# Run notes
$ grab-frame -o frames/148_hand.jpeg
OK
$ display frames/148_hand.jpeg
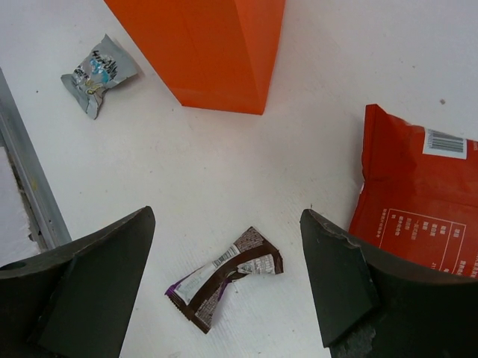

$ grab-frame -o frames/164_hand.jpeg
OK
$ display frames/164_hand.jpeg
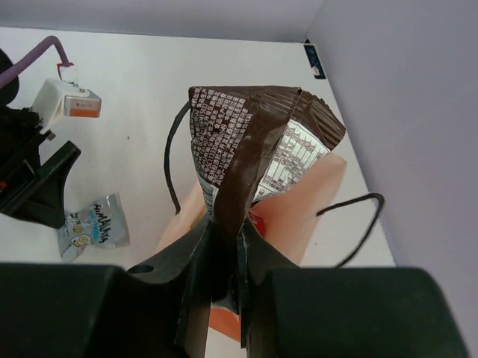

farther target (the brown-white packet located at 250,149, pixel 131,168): pixel 131,168
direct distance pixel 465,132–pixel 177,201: 48.5 centimeters
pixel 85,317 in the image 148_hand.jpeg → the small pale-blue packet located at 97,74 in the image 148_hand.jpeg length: 41.4 centimeters
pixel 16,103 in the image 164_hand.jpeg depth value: 50.6 centimeters
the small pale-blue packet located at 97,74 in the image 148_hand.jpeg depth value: 41.4 centimeters
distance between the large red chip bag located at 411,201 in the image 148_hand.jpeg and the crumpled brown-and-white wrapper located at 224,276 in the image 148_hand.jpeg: 18.9 centimeters
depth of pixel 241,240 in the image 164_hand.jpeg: 10.0 centimeters
